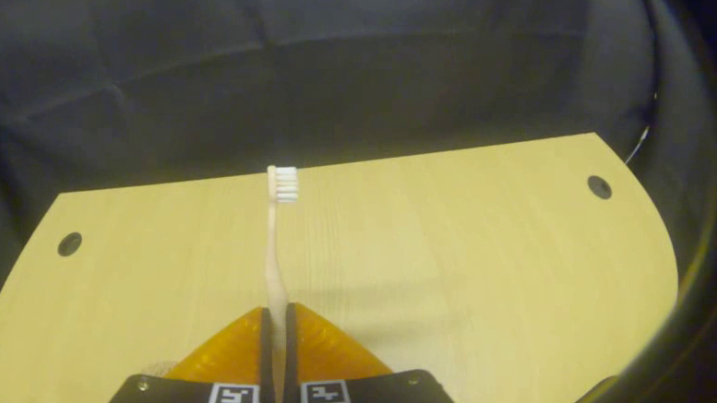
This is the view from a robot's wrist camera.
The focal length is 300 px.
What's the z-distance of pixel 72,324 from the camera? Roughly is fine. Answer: 20 centimeters
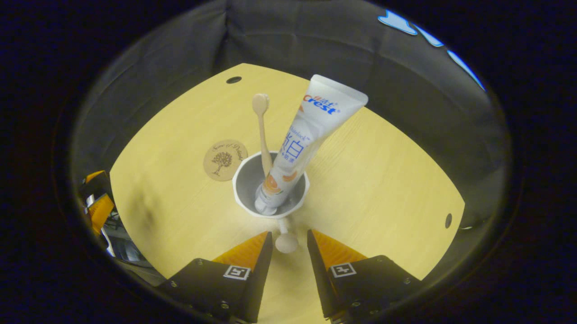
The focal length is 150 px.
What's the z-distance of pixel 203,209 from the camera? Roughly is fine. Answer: 22 centimeters
